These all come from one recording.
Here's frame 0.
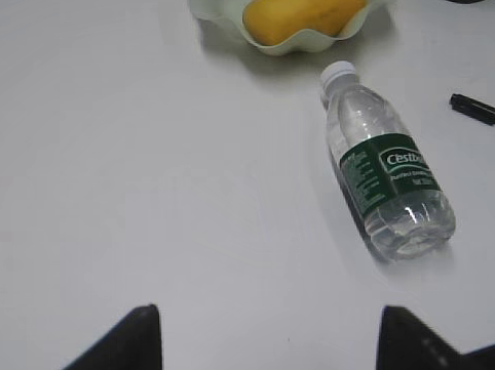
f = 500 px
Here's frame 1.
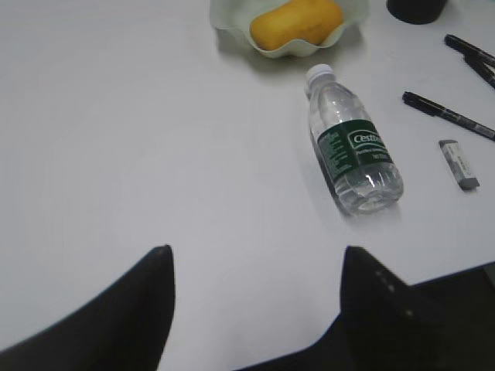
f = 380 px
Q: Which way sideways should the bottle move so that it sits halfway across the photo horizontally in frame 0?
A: Left.
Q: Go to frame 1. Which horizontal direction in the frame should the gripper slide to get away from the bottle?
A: Left.
